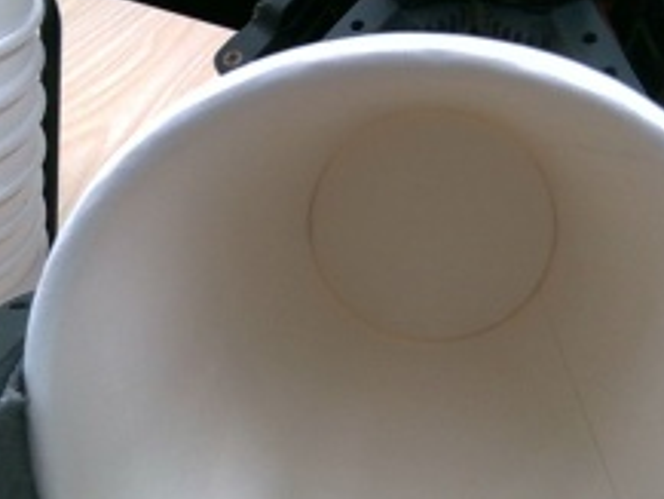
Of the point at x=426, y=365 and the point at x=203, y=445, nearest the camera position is the point at x=203, y=445.
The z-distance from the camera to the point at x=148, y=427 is 3.3 inches.
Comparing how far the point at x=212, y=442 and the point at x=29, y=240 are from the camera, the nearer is the point at x=212, y=442.
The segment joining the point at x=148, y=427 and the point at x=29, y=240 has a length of 5.7 inches.
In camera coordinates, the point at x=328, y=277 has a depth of 5.2 inches.
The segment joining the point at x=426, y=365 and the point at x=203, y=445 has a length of 2.0 inches.
